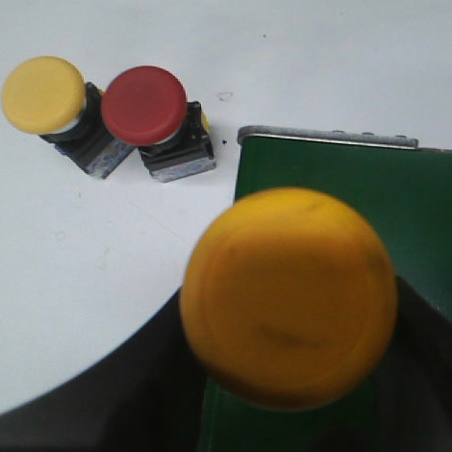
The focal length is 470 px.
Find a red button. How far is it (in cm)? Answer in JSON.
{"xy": [145, 100], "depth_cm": 21.2}
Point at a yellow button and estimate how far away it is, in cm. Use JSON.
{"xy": [42, 93], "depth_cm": 21.5}
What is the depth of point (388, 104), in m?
0.29
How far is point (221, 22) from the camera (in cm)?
30.6
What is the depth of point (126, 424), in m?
0.07
